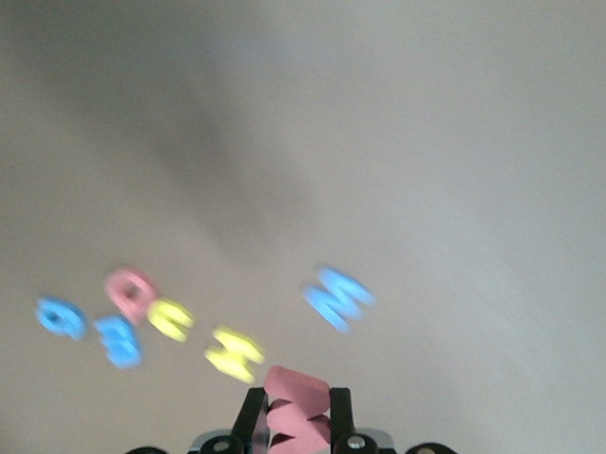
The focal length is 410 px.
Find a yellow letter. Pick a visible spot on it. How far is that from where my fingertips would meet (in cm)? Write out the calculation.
Where the fingertips would meet: pixel (298, 407), depth ≈ 16.4 cm
Yellow letter: pixel (169, 320), depth ≈ 32.0 cm
Ahead = object depth - fingertip depth = 32.0 - 16.4 = 15.6 cm
Right of the fingertips ≈ -11.1 cm
Down from the fingertips ≈ -1.1 cm
Total distance = √(ahead² + right² + down²) = √(15.6² + (-11.1)² + (-1.1)²) = 19.2 cm
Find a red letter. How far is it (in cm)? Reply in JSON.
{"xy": [294, 412], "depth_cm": 14.8}
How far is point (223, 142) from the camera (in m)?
0.285
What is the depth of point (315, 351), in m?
0.330
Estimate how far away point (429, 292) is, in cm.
31.4
